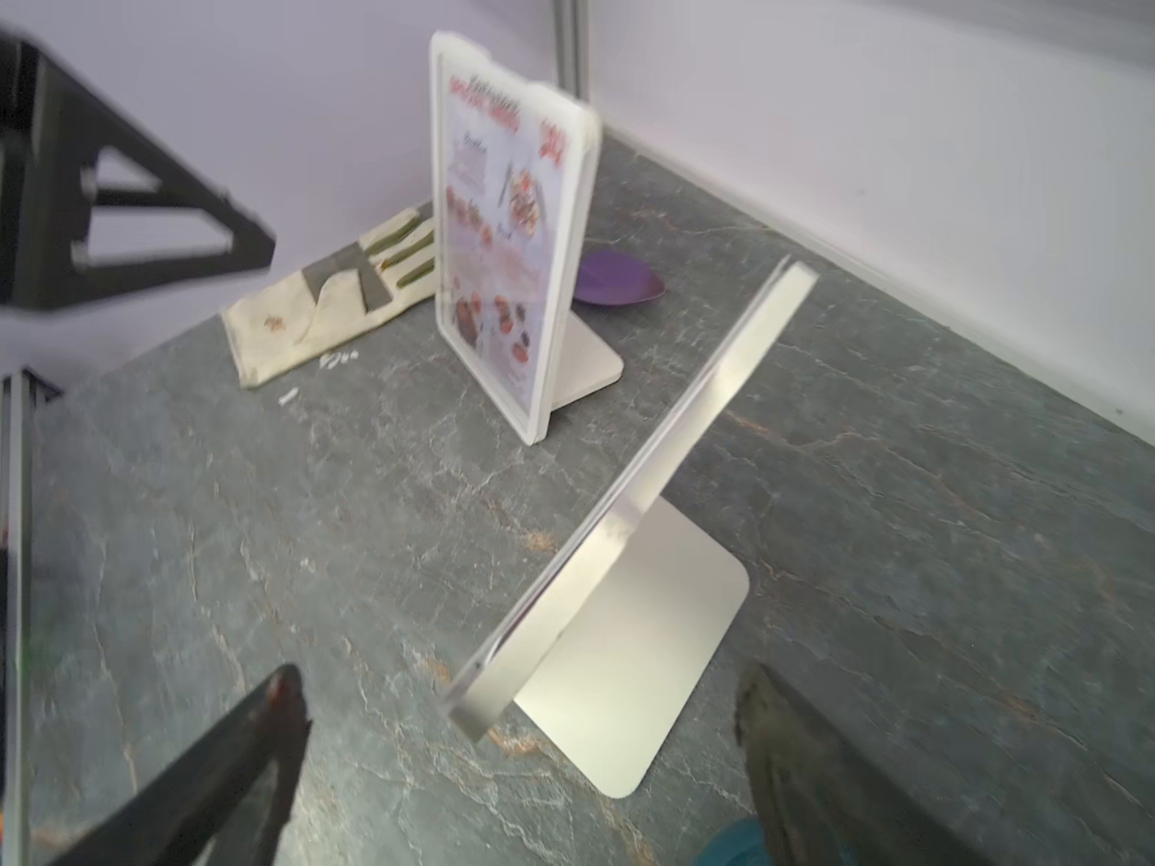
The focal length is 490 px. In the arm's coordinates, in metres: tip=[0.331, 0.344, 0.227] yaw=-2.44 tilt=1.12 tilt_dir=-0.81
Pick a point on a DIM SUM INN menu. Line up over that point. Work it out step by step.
DIM SUM INN menu: pixel (517, 136)
Going straight down, the gripper lands at: (572, 774)
Offset right in the picture ≈ -0.006 m
Offset up in the picture ≈ 0.263 m
Picture right, in the arm's axes = (cos(yaw), sin(yaw)) = (cos(-2.44), sin(-2.44)) = (-0.764, -0.645)
Picture up, in the arm's axes = (-sin(yaw), cos(yaw)) = (0.645, -0.764)
Move = offset right × picture right + offset up × picture up = -0.006 × (-0.764, -0.645) + 0.263 × (0.645, -0.764) = (0.174, -0.197) m
New position = tip + move = (0.331, 0.344) + (0.174, -0.197) = (0.505, 0.147) m
Distance to move = √(0.174² + (-0.197)²) = 0.263 m
Lined up before the move (within 0.02 m)? 0.263 ≥ 0.02, so no
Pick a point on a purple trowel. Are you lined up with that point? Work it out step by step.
Purple trowel: pixel (618, 281)
Going straight down, the gripper lands at: (572, 774)
Offset right in the picture ≈ 0.066 m
Offset up in the picture ≈ 0.362 m
Picture right, in the arm's axes = (cos(yaw), sin(yaw)) = (cos(-2.44), sin(-2.44)) = (-0.764, -0.645)
Picture up, in the arm's axes = (-sin(yaw), cos(yaw)) = (0.645, -0.764)
Move = offset right × picture right + offset up × picture up = 0.066 × (-0.764, -0.645) + 0.362 × (0.645, -0.764) = (0.183, -0.319) m
New position = tip + move = (0.331, 0.344) + (0.183, -0.319) = (0.514, 0.025) m
Distance to move = √(0.183² + (-0.319)²) = 0.368 m
Lined up (within 0.02 m)? 0.368 ≥ 0.02, so no
